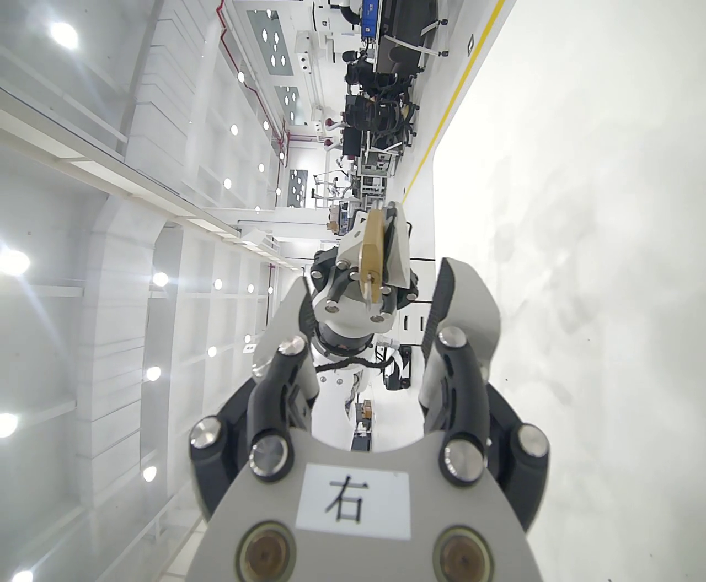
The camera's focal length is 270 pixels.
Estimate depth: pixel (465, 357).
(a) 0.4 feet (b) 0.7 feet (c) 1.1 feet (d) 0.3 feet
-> d
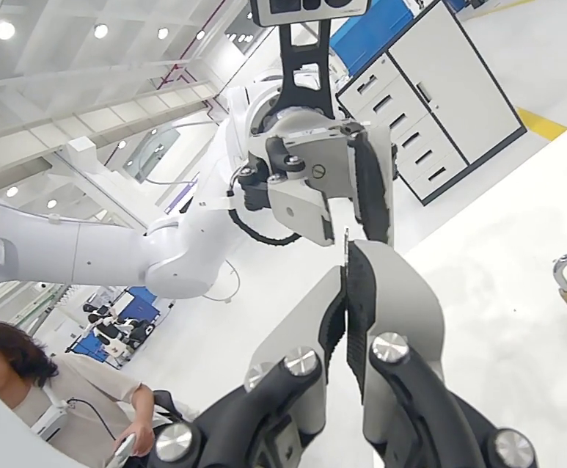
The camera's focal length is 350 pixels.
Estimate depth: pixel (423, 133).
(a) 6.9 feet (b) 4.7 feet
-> a
